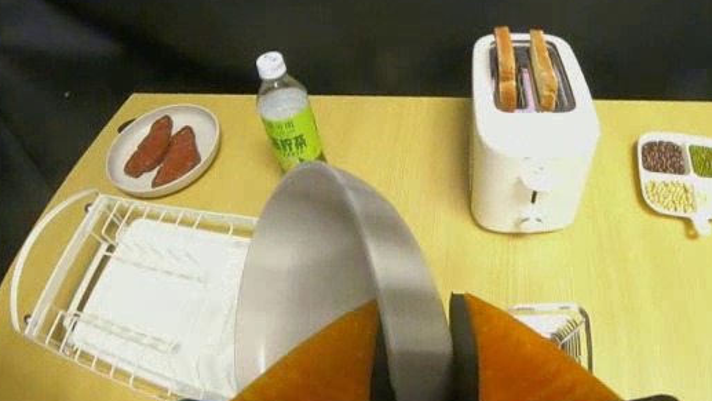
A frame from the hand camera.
range to the plate near (331, 268):
24 cm
farther from lens, the rack near (131, 288) or the toaster near (533, 150):
The rack
front-most of the surface at (533, 288), the surface at (336, 3):
The surface at (533, 288)
